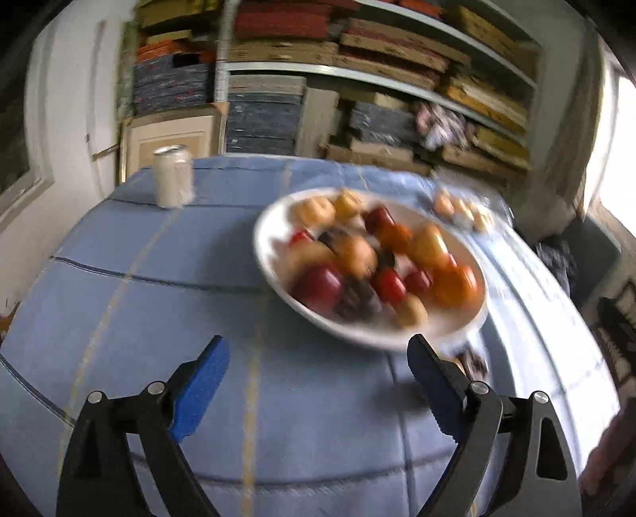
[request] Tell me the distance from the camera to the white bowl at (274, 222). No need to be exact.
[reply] Roughly 260 millimeters from the viewpoint.
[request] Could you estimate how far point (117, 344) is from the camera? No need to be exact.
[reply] About 150 millimeters from the camera.
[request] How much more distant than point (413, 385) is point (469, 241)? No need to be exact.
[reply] Roughly 198 millimeters.
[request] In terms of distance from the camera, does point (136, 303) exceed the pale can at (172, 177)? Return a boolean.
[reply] false
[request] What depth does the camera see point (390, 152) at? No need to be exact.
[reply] It's roughly 1178 millimeters from the lens.
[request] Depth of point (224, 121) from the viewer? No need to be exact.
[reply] About 993 millimeters from the camera.
